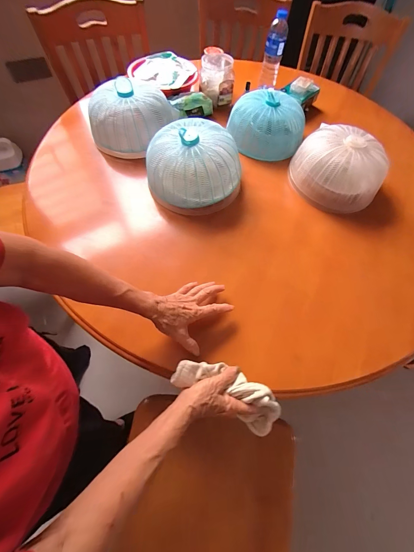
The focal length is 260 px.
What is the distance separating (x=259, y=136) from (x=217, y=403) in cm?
67.5

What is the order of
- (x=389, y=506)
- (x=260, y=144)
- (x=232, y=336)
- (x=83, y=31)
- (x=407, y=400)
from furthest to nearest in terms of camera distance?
(x=407, y=400), (x=389, y=506), (x=83, y=31), (x=260, y=144), (x=232, y=336)

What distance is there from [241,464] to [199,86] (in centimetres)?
114.8

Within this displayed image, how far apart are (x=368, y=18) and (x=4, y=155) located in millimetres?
1872

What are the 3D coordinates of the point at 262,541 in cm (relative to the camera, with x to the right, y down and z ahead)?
(13.6, 61.7, 68.0)

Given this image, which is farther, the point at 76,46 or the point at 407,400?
the point at 407,400

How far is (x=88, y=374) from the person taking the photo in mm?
1148

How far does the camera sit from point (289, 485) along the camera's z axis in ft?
2.34

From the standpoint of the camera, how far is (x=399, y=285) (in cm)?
56.5

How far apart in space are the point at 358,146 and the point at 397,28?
1.02 m

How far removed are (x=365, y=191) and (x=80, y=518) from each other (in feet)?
2.52

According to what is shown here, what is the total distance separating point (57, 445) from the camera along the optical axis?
323 millimetres

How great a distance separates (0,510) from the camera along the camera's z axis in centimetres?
22.9

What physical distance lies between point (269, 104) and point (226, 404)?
746mm

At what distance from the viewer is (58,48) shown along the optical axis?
34.99 inches

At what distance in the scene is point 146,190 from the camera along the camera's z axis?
1.96 m

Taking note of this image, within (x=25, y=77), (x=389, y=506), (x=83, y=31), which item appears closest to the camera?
(x=83, y=31)

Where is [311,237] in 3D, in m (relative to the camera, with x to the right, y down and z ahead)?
(0.264, -0.101, 0.619)

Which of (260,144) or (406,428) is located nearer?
(260,144)

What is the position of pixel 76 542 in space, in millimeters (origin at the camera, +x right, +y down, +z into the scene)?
(-129, 265, 302)

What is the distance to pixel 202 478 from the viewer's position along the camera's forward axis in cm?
76.0

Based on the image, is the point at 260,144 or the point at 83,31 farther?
the point at 83,31

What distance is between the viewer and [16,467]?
0.837 feet
